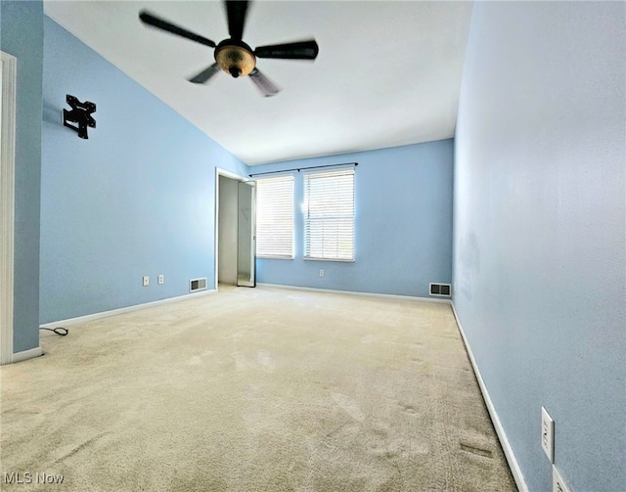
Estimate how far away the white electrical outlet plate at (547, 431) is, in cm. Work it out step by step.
Endpoints: (541, 407), (553, 462)
Physical span ≈ 15.9 cm
Span in pixels = sqrt((553 - 541)^2 + (462 - 407)^2) = 56 px
Focal length ≈ 270 px
Depth = focal length * physical span / span in pixels = 270 * 15.9 / 56 = 76.7 cm
